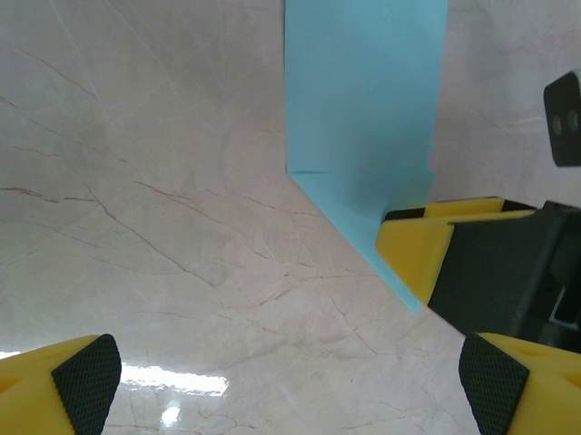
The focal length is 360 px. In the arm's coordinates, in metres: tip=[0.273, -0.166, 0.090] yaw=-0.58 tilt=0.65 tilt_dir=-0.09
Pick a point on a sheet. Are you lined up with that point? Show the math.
Sheet: pixel (363, 118)
Going straight down, the gripper lands at: (191, 278)
Error right in the picture: about 0.095 m
Error up in the picture: about 0.072 m
Picture right, in the arm's axes = (cos(yaw), sin(yaw)) = (cos(-0.58), sin(-0.58)) = (0.836, -0.548)
Picture up, in the arm's axes = (-sin(yaw), cos(yaw)) = (0.548, 0.836)
Move = error right * picture right + error up * picture up = 0.095 * (0.836, -0.548) + 0.072 * (0.548, 0.836) = (0.119, 0.008) m
New position = tip + move = (0.273, -0.166) + (0.119, 0.008) = (0.392, -0.158) m
Length of the move = sqrt(0.119^2 + 0.008^2) = 0.119 m
Lined up (within 0.02 m)? 0.119 >= 0.02, so no
